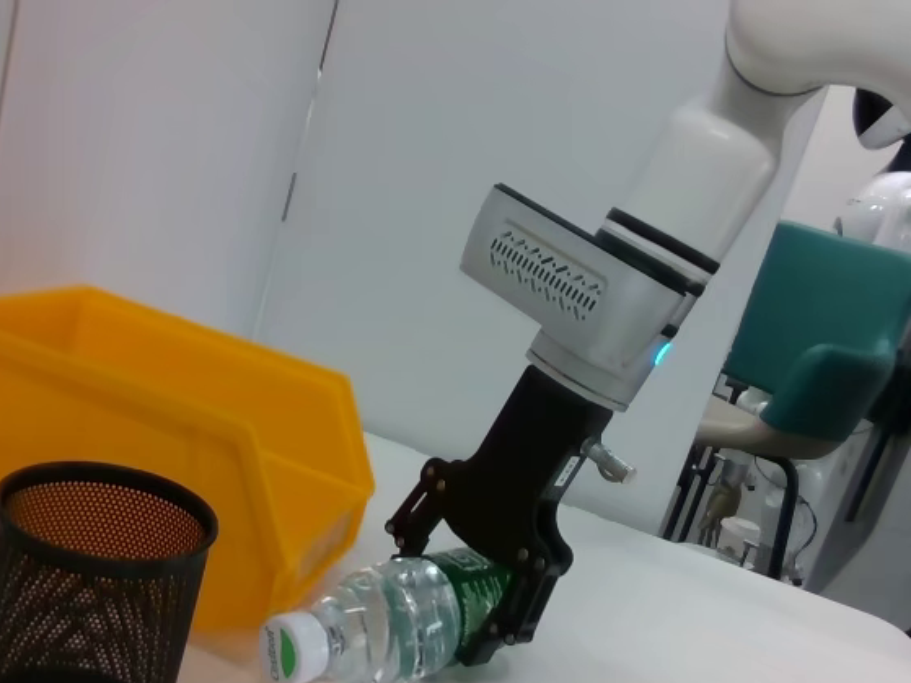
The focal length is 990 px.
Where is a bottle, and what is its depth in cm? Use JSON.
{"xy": [382, 623], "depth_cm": 45.1}
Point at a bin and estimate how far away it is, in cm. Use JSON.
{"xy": [162, 418], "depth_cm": 46.8}
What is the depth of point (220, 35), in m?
0.672
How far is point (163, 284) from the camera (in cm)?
71.9
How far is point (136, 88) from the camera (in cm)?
59.9
